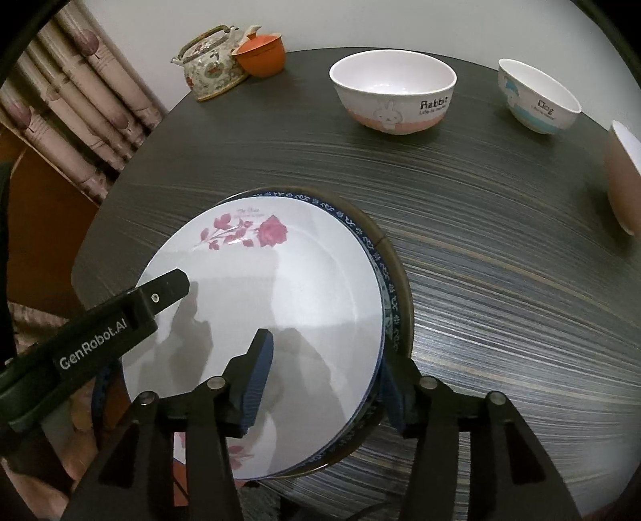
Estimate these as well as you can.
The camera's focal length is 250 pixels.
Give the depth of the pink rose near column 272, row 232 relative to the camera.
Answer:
5.5 in
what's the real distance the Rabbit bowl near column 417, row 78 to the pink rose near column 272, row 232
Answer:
8.6 in
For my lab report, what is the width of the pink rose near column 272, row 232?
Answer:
0.7 in
